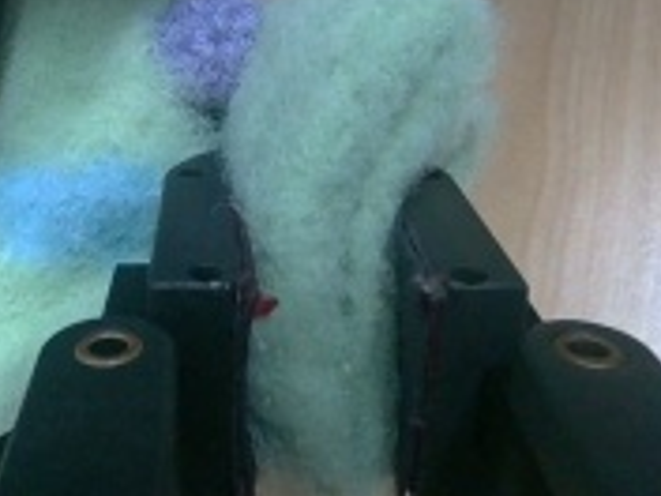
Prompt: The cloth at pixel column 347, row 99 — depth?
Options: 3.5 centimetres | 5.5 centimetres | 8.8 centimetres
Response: 8.8 centimetres

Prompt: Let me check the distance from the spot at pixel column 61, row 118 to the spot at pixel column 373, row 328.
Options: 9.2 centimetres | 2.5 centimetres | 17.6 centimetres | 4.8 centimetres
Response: 4.8 centimetres

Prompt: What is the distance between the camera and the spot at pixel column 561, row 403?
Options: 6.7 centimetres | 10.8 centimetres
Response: 6.7 centimetres

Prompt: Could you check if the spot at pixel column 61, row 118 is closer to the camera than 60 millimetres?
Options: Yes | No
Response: No

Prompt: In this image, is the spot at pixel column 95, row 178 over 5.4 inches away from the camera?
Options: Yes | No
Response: No

